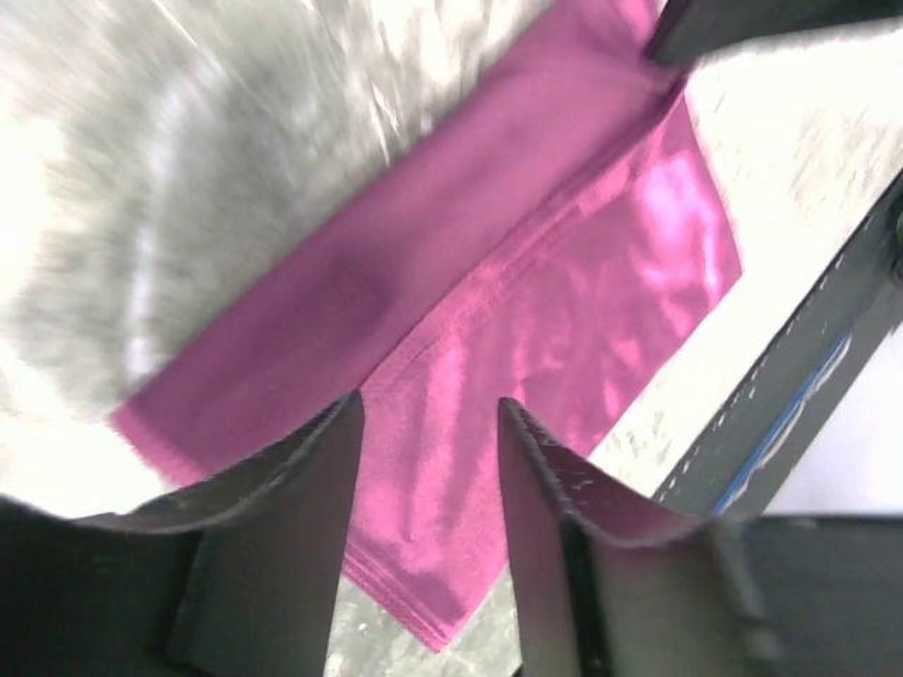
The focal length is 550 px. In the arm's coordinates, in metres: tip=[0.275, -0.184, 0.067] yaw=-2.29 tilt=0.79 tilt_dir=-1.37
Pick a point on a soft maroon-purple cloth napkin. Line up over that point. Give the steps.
Soft maroon-purple cloth napkin: pixel (466, 240)
Spot straight below the gripper: (349, 351)
Gap right in the picture ≈ 0.049 m
Gap up in the picture ≈ 0.037 m
Picture right, in the arm's axes = (cos(yaw), sin(yaw)) = (cos(-2.29), sin(-2.29)) = (-0.659, -0.752)
Picture up, in the arm's axes = (-sin(yaw), cos(yaw)) = (0.752, -0.659)
Move = gap right × picture right + gap up × picture up = 0.049 × (-0.659, -0.752) + 0.037 × (0.752, -0.659) = (-0.004, -0.061) m
New position = tip + move = (0.275, -0.184) + (-0.004, -0.061) = (0.271, -0.245) m
Distance to move = √((-0.004)² + (-0.061)²) = 0.061 m
Already lined up (within 0.02 m)? 0.061 ≥ 0.02, so no
